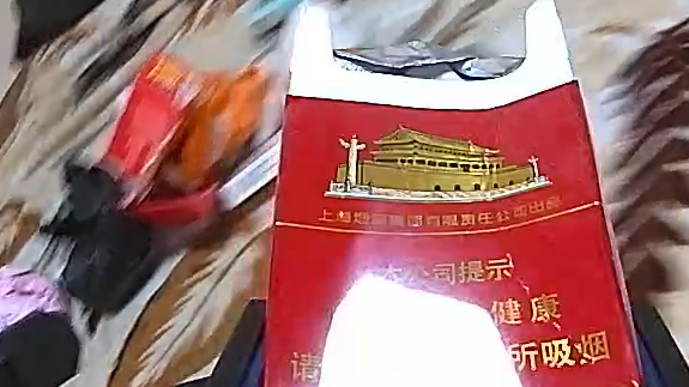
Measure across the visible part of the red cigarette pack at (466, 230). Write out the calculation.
True size: about 5.3 cm
Endpoints: (271, 237), (610, 226)
Size in pixels = sqrt((610 - 271)^2 + (237 - 226)^2) = 339 px
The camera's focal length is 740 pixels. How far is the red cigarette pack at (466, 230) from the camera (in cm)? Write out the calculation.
Distance = focal length * true size / size in pixels = 740 * 5.3 / 339 = 11.6 cm
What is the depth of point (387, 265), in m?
0.11
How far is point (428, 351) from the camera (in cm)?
10.1
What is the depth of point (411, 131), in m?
0.12
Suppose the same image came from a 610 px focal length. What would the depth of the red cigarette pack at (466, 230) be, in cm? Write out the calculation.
Distance = focal length * true size / size in pixels = 610 * 5.3 / 339 = 9.5 cm
